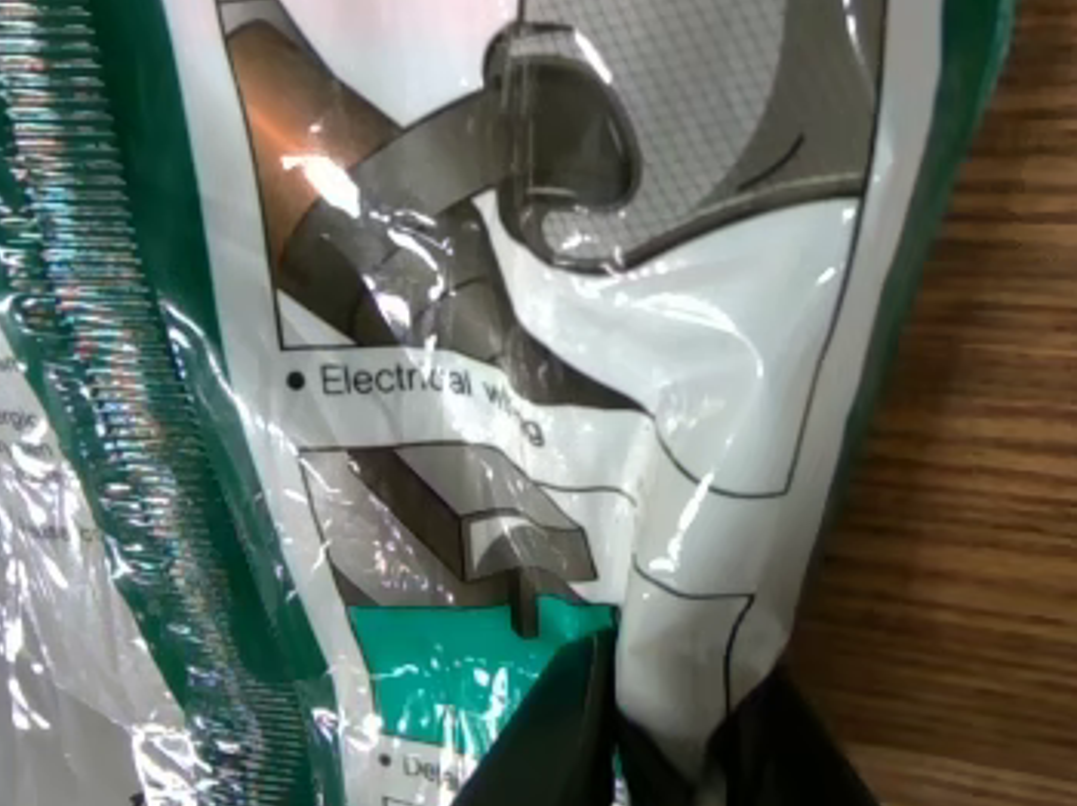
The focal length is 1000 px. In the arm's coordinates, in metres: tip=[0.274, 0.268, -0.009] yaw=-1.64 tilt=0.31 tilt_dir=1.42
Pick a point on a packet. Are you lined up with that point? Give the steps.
Packet: at (340, 127)
Going straight down, the gripper lands at: (665, 686)
Gap right in the image ≈ -0.026 m
Gap up in the image ≈ 0.052 m
Image right, in the arm's axes = (cos(yaw), sin(yaw)) = (cos(-1.64), sin(-1.64)) = (-0.069, -0.998)
Image up, in the arm's axes = (-sin(yaw), cos(yaw)) = (0.998, -0.069)
Move = gap right × image right + gap up × image up = -0.026 × (-0.069, -0.998) + 0.052 × (0.998, -0.069) = (0.054, 0.022) m
New position = tip + move = (0.274, 0.268) + (0.054, 0.022) = (0.328, 0.290) m
Length of the move = √(0.054² + 0.022²) = 0.058 m
Lined up (within 0.02 m)? 0.058 ≥ 0.02, so no
